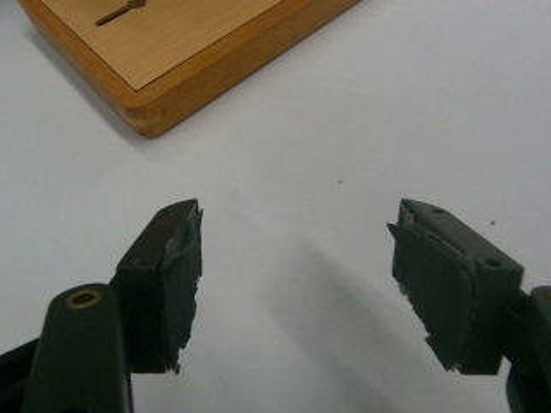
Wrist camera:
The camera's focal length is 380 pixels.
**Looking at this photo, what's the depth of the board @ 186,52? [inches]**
6.4 in

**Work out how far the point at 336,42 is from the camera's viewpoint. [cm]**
19.6 cm

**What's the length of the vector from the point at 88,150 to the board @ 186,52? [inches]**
2.5 in

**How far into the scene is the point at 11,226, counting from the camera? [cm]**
15.0 cm

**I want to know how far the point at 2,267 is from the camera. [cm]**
14.1 cm

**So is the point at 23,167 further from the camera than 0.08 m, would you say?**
Yep

